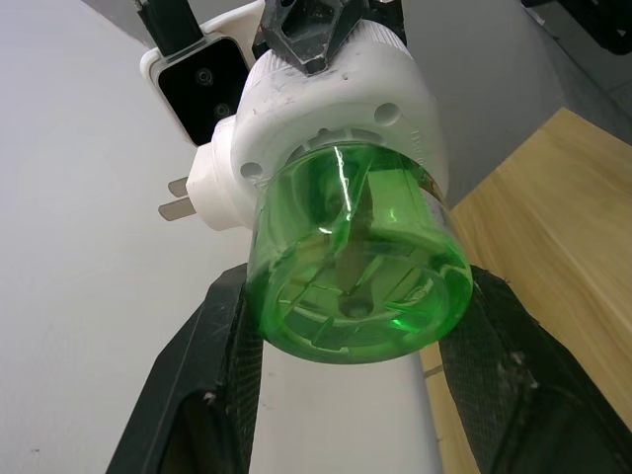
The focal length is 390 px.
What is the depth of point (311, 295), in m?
0.071
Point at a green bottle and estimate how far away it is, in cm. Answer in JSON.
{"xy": [360, 276], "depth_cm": 7.3}
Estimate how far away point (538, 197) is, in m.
0.436
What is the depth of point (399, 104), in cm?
8.5
